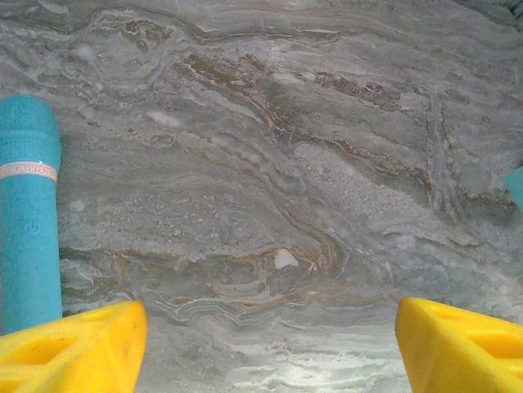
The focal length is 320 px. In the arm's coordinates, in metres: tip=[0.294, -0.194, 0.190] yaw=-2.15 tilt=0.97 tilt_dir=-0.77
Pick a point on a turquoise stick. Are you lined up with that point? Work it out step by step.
Turquoise stick: pixel (28, 212)
Spot straight below the gripper: (207, 348)
Gap right in the picture ≈ -0.133 m
Gap up in the picture ≈ 0.079 m
Picture right, in the arm's axes = (cos(yaw), sin(yaw)) = (cos(-2.15), sin(-2.15)) = (-0.547, -0.837)
Picture up, in the arm's axes = (-sin(yaw), cos(yaw)) = (0.837, -0.547)
Move = gap right * picture right + gap up * picture up = -0.133 * (-0.547, -0.837) + 0.079 * (0.837, -0.547) = (0.139, 0.068) m
Goal = tip + move = (0.294, -0.194) + (0.139, 0.068) = (0.433, -0.126) m
Distance to move = sqrt(0.139^2 + 0.068^2) = 0.155 m
Lined up (within 0.02 m)? 0.155 >= 0.02, so no
